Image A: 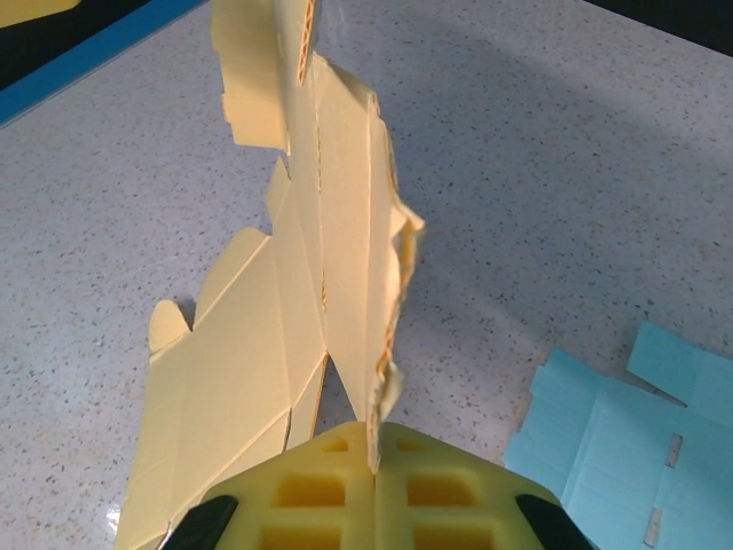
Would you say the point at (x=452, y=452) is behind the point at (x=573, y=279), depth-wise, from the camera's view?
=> No.
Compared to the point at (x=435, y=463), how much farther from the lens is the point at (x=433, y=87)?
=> 35.8 cm.
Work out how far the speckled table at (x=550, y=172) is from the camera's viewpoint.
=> 36.4 cm.
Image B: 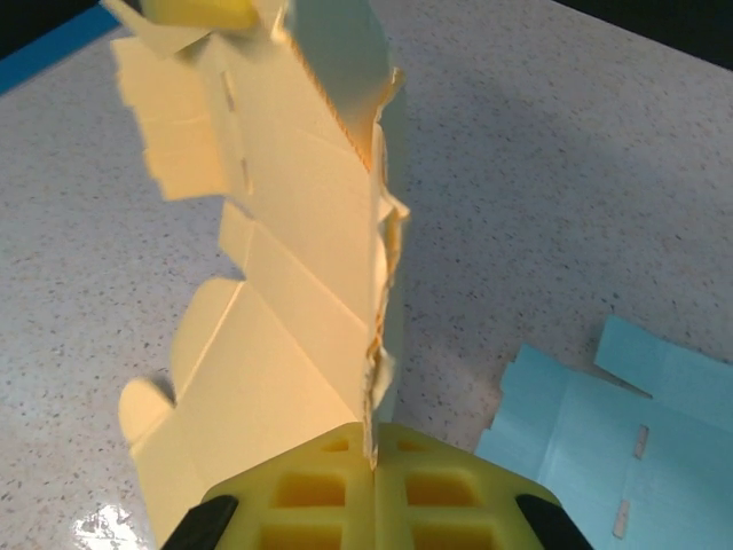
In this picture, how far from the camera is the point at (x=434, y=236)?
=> 34.5 cm.
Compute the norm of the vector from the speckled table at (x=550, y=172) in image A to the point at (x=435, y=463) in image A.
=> 34.3 cm.
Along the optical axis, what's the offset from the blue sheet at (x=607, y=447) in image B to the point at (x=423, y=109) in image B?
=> 14.7 cm.
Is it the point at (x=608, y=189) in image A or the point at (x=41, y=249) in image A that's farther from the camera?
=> The point at (x=41, y=249) in image A.
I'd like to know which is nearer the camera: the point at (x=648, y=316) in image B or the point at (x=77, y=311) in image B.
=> The point at (x=648, y=316) in image B.
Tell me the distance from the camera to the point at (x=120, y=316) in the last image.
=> 34.3 cm.
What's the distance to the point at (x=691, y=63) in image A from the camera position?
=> 39.7 cm.
